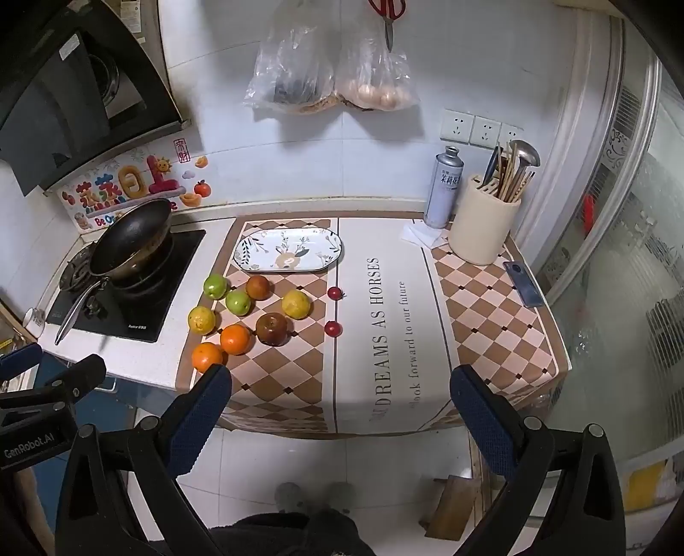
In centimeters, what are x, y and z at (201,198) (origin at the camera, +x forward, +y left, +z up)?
(74.1, 45.4, 30.2)

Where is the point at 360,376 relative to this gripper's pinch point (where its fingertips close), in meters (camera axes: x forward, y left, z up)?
(0.338, -0.035, -0.121)

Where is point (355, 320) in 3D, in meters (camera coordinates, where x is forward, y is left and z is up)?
(0.545, -0.031, -0.062)

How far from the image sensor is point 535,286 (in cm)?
58.3

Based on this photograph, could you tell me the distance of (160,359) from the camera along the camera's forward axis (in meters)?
0.479

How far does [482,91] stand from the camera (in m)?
0.460

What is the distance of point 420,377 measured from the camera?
1.512 ft

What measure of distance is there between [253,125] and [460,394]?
0.729 meters

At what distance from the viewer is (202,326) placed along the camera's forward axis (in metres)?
0.493

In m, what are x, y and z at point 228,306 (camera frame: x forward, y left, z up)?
(0.537, 0.244, -0.035)

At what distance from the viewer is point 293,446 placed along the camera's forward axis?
3.383 ft

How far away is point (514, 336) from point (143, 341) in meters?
0.878

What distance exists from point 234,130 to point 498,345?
83.9cm

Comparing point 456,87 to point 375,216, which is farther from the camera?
point 375,216

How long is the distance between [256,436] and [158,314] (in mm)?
805

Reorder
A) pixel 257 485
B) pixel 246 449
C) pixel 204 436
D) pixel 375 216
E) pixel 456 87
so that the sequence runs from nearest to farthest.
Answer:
pixel 204 436 < pixel 456 87 < pixel 375 216 < pixel 257 485 < pixel 246 449

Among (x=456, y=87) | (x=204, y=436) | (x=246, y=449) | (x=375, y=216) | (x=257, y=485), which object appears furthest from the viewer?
(x=246, y=449)

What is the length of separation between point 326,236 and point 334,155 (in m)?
0.230

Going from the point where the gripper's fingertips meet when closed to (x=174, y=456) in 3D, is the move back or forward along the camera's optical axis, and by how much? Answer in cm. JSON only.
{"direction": "back", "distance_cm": 7.3}

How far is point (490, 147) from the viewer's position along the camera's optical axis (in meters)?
0.588

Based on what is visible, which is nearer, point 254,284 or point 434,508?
point 254,284

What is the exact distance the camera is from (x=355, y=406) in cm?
44.7

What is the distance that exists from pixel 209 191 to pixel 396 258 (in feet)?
1.991

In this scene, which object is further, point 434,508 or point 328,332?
point 434,508

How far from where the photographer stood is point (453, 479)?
81.6 cm

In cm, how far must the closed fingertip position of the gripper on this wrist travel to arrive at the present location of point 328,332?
38.8

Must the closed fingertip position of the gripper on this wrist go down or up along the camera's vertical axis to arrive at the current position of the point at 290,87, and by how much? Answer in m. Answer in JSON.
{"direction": "up", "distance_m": 0.447}
